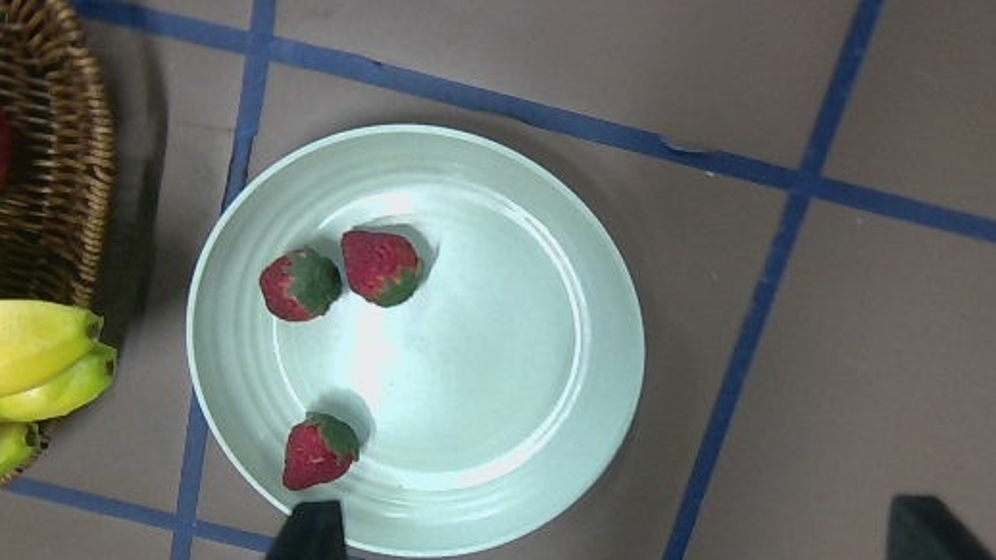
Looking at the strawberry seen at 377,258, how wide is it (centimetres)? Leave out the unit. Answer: 3.0
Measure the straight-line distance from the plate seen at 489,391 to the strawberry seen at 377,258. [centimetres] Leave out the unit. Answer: 8.4
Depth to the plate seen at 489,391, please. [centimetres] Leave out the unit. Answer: 41.6
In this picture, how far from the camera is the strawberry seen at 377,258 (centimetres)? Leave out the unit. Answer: 37.6
